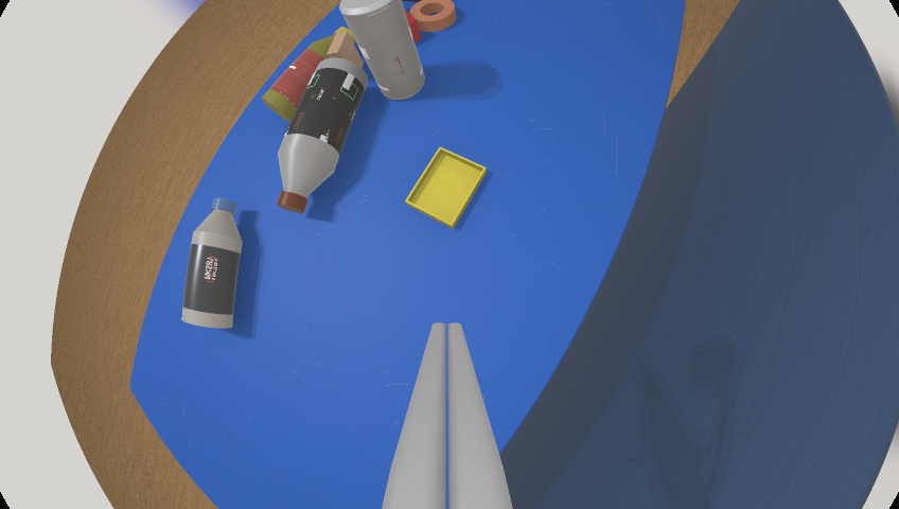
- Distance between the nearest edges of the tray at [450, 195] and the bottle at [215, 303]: 192 mm
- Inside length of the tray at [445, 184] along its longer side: 60 mm
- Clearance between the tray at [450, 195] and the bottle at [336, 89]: 82 mm
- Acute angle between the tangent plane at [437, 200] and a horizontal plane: 0°
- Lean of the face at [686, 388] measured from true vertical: 0°
